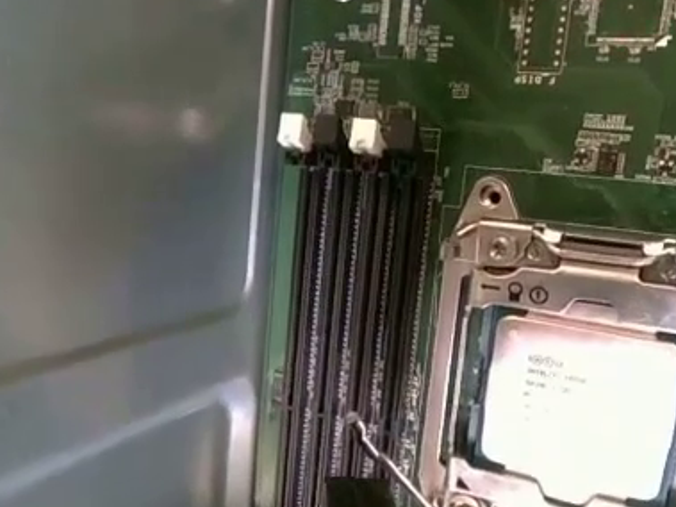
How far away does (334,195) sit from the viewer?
0.194 m

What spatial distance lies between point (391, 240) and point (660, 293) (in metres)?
0.067

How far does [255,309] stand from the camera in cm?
20.6

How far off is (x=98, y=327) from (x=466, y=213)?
94 mm

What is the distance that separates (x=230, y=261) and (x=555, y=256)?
85mm

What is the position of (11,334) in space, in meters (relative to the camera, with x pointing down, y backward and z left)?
(0.015, -0.129, 0.062)

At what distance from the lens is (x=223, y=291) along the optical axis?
0.633 feet

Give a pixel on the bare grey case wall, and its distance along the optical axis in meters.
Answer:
(56, 206), 0.136 meters

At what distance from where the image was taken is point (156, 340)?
0.555ft

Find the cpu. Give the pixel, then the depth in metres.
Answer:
(580, 416), 0.168 metres

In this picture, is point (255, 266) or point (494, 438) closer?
point (494, 438)

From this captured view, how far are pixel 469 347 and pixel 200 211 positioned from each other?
0.077 m

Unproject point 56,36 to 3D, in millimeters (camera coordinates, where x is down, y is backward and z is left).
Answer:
(-40, -130, 53)

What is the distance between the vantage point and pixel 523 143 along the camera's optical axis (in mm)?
176

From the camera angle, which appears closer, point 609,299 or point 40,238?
point 40,238

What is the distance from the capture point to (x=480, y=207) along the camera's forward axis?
0.593 feet

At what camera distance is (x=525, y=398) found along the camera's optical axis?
0.568 feet

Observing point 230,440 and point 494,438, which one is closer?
point 494,438

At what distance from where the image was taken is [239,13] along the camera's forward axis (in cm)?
18.4
